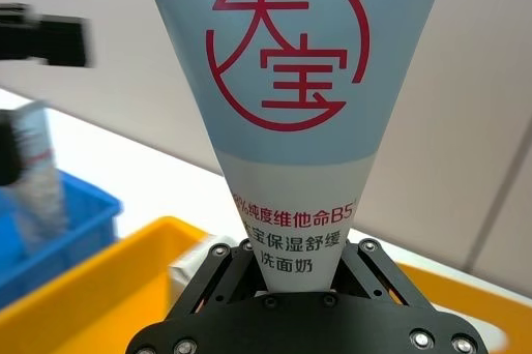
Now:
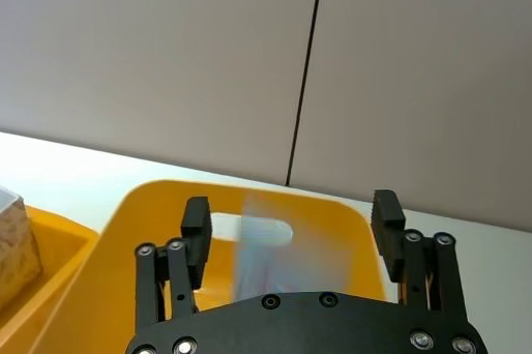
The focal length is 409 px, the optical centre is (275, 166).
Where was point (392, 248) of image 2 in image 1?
on the gripper
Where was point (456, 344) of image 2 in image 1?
on the gripper
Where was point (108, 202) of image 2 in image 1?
hidden
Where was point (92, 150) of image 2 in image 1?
hidden
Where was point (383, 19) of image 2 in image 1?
out of view
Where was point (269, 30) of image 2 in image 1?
[492, 115]
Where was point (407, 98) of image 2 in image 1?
out of view
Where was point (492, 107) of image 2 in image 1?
out of view
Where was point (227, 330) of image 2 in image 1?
on the gripper
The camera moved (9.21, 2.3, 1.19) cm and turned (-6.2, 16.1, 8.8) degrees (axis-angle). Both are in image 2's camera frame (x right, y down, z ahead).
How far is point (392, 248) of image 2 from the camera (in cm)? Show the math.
Match in image 1: it moves with the camera, so can't triangulate
Depth ≈ 16.1 cm
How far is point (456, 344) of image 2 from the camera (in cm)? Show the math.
Match in image 1: it moves with the camera, so can't triangulate
Depth ≈ 10.8 cm
